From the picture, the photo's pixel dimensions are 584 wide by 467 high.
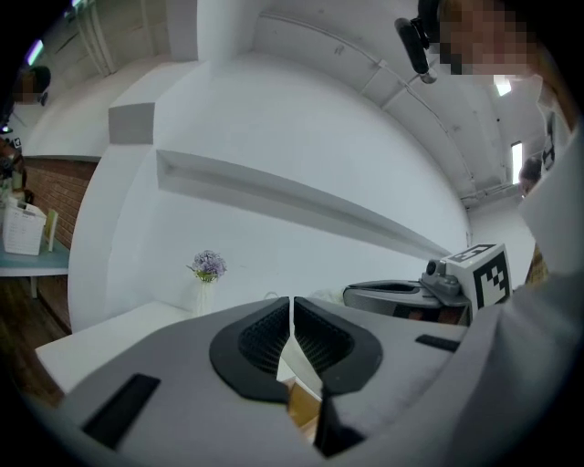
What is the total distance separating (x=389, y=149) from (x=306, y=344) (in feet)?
4.791

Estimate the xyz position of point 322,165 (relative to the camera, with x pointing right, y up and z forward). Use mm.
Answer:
(166, 350, 668)

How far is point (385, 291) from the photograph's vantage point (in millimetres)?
122

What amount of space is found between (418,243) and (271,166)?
143.0 centimetres

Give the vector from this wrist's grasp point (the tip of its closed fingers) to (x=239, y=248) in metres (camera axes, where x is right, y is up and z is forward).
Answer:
(-0.256, -0.025, 0.532)

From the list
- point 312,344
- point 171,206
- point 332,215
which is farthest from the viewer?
point 332,215

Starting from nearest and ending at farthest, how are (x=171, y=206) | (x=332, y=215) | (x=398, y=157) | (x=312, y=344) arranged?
(x=312, y=344) → (x=171, y=206) → (x=332, y=215) → (x=398, y=157)

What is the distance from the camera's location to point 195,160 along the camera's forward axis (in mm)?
537

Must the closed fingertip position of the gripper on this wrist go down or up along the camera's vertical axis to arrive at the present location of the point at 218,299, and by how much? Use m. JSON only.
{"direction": "down", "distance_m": 0.268}

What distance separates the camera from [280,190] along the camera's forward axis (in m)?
0.710

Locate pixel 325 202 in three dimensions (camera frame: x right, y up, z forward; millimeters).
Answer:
(195, 168, 757)

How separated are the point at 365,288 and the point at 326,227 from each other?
26.42 inches

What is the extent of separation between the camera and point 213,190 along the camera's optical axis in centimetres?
64.4

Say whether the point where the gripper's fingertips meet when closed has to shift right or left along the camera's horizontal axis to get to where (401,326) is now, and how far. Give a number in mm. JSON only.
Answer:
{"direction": "right", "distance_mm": 49}

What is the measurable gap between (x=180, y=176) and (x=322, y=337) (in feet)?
2.938

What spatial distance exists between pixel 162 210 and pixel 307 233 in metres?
0.788

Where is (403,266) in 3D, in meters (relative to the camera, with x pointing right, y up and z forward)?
(0.950, -0.290, 0.952)

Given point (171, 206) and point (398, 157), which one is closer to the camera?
point (171, 206)

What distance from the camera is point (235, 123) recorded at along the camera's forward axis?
1.876 feet

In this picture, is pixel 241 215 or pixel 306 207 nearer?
pixel 241 215

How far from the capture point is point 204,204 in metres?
0.623

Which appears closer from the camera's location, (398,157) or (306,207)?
(306,207)

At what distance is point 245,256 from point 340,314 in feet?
2.051

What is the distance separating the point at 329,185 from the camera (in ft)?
2.154

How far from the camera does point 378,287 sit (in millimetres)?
141

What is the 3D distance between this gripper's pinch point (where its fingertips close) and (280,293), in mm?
612

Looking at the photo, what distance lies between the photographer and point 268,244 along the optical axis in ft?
2.243
